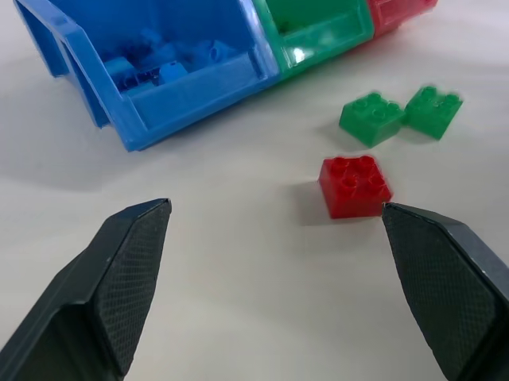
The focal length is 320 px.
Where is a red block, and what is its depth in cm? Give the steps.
Pixel: (355, 185)
Edges: (321, 188), (388, 184)
Apparent size = √((388 - 321)² + (188 - 184)²) = 67 px
True size ≈ 3.9 cm
Distance from the camera = focal length × true size / apparent size = 320 × 3.9 / 67 = 18.6 cm
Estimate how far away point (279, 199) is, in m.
0.192
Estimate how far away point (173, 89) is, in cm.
20.3
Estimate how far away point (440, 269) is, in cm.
7.2
